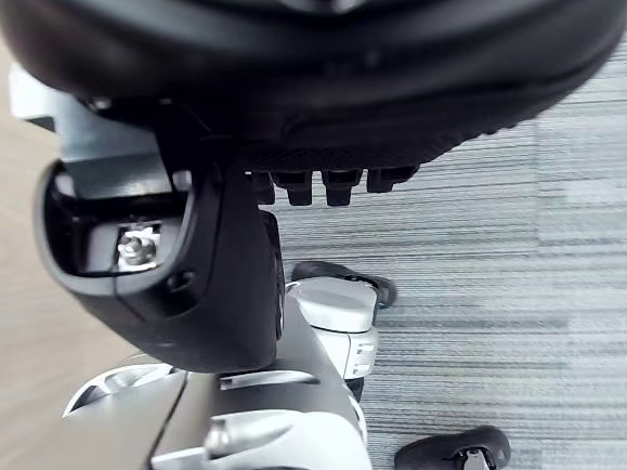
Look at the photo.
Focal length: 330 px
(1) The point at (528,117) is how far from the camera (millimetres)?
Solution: 60 millimetres
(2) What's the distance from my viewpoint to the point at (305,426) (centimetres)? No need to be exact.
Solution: 9 centimetres
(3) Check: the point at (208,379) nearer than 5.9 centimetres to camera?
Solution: no
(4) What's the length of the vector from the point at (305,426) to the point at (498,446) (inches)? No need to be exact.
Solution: 24 inches
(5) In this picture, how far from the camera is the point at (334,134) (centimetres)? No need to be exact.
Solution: 6 centimetres
